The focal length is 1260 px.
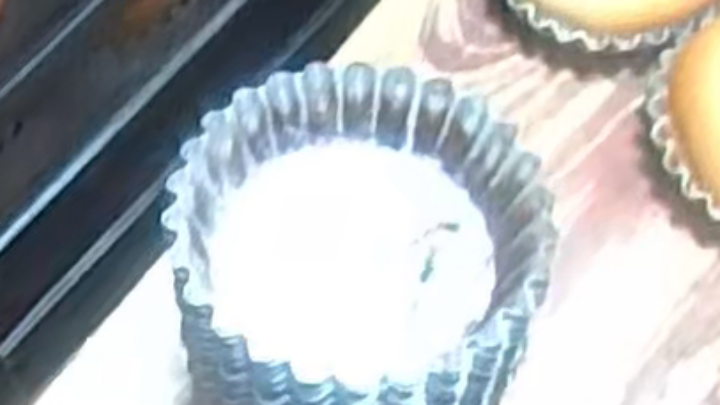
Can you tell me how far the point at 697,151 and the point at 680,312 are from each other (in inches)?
2.39

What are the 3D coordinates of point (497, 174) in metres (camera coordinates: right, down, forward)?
(0.037, -0.008, 0.358)

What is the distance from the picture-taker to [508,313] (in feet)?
1.07

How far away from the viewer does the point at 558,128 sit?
0.52m

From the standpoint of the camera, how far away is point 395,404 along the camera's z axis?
32.4 centimetres

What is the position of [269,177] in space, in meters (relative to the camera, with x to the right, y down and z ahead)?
(-0.031, -0.008, 0.424)

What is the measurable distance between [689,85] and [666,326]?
91 millimetres

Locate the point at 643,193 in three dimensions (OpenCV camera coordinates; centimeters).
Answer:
(10.9, -0.4, 51.4)

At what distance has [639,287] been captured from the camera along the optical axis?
0.50 metres

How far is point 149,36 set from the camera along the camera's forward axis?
55.3 cm

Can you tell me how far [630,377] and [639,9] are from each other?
14.1cm

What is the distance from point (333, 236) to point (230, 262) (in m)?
0.04

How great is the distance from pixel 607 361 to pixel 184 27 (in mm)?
236

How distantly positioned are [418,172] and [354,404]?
0.12 metres

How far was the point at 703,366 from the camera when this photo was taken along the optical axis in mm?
488

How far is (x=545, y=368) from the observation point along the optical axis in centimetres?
48.6

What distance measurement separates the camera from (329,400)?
1.068 feet

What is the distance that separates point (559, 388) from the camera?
19.00 inches
